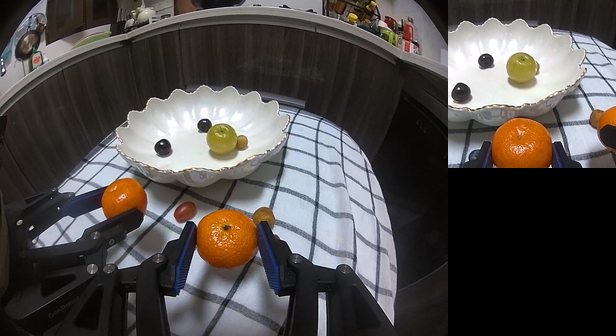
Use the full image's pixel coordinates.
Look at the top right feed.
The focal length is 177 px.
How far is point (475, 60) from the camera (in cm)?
34.2
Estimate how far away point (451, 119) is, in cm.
19.2
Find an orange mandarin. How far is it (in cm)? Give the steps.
Pixel: (521, 149)
Opposite edges: (491, 149), (552, 149)
Apparent size = 552 - 491 = 61 px
Actual size ≈ 3.9 cm
Depth = focal length × actual size / apparent size = 177 × 3.9 / 61 = 11.3 cm
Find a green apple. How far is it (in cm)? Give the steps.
Pixel: (521, 66)
Opposite edges: (509, 58), (533, 78)
Apparent size = √((533 - 509)² + (78 - 58)²) = 31 px
Actual size ≈ 4.8 cm
Depth = focal length × actual size / apparent size = 177 × 4.8 / 31 = 27.4 cm
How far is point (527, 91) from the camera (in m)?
0.276
